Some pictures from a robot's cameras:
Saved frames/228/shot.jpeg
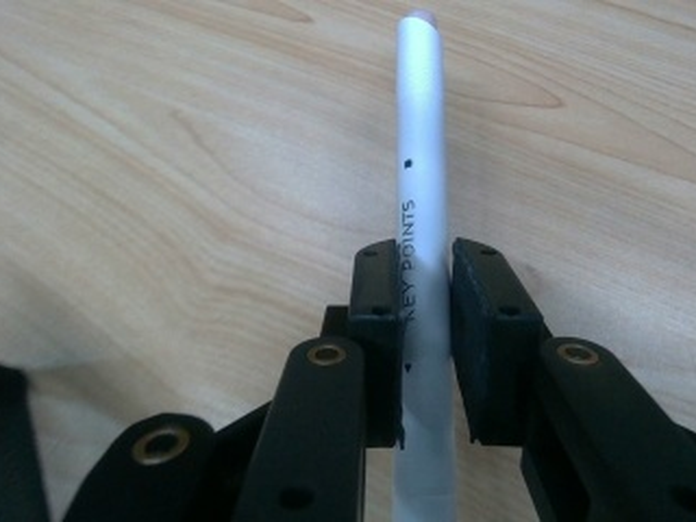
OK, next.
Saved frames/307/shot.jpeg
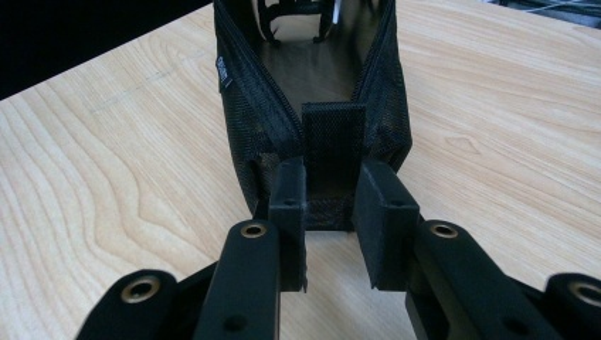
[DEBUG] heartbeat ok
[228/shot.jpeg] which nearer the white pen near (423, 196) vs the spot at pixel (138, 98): The white pen near (423, 196).
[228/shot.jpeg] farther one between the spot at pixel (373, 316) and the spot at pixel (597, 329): The spot at pixel (597, 329).
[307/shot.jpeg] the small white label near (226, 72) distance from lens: 107 mm.
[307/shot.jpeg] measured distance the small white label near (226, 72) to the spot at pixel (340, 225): 85 mm.
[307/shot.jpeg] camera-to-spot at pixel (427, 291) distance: 71 mm.
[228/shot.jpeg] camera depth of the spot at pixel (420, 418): 90 mm.
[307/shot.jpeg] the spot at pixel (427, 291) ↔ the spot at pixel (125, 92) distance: 267 mm.
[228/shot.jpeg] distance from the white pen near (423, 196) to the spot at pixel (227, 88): 103 mm.
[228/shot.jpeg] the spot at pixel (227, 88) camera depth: 176 mm.
